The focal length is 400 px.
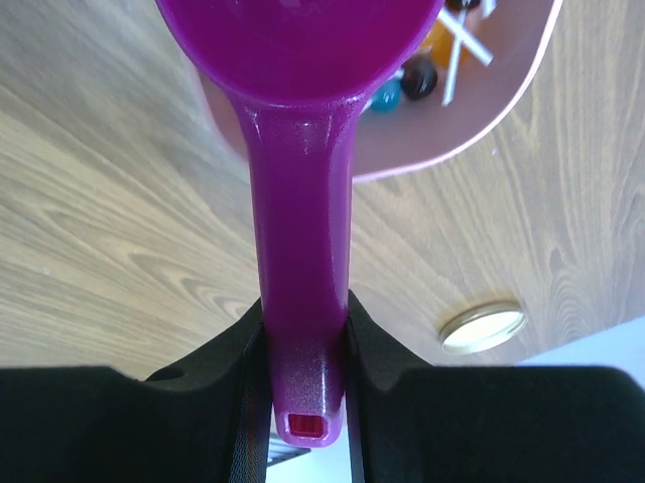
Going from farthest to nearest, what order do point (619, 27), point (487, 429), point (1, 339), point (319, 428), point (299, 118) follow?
point (1, 339), point (619, 27), point (319, 428), point (299, 118), point (487, 429)

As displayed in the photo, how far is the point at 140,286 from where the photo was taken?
9.28 inches

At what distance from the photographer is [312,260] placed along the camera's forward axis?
99mm

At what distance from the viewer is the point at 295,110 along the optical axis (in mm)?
82

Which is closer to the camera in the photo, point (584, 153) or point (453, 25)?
point (453, 25)

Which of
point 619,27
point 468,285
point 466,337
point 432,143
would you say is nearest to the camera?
point 432,143

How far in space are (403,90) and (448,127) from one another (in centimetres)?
2.6

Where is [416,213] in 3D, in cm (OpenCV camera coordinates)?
(5.4, -1.8, 23.5)

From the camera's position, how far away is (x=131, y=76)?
140 millimetres

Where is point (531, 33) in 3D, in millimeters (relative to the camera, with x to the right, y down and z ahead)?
(61, -62, 116)

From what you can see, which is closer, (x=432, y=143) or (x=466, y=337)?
(x=432, y=143)

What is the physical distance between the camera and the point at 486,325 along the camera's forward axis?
1.273ft

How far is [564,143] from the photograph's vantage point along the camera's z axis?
0.21 meters

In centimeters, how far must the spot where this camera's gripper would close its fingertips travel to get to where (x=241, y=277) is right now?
11.1

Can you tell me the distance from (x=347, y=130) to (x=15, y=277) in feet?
0.70

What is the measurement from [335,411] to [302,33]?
3.96 inches

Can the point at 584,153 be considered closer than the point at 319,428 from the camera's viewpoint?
No

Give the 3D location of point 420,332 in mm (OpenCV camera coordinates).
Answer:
(92, 86, 380)

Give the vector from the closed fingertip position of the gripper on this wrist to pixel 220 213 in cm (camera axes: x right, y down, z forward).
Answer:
(-4.8, -3.5, 5.3)

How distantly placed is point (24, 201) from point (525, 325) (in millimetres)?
447

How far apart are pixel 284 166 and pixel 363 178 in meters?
0.07

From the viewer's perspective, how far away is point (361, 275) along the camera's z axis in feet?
0.91

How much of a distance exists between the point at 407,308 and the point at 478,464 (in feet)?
1.02

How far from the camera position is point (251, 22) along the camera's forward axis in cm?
8.0

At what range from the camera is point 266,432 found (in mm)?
107

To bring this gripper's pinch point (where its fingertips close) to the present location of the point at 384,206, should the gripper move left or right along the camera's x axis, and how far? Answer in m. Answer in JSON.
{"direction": "right", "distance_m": 0.040}

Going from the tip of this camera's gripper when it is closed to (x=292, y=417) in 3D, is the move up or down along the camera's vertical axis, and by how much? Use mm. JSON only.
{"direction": "down", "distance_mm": 34}
